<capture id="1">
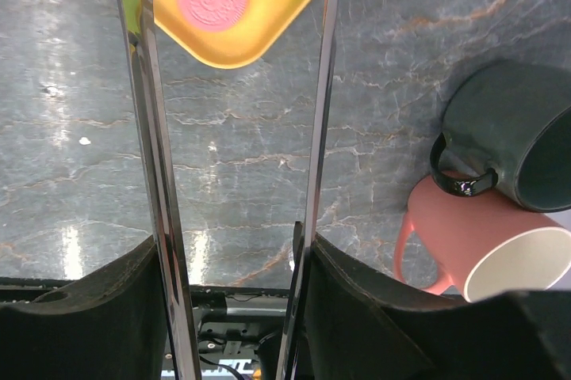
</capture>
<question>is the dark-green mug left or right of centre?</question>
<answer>right</answer>
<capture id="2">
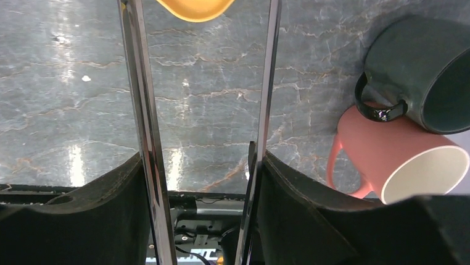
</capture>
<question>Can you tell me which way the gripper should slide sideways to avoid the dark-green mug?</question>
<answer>left</answer>
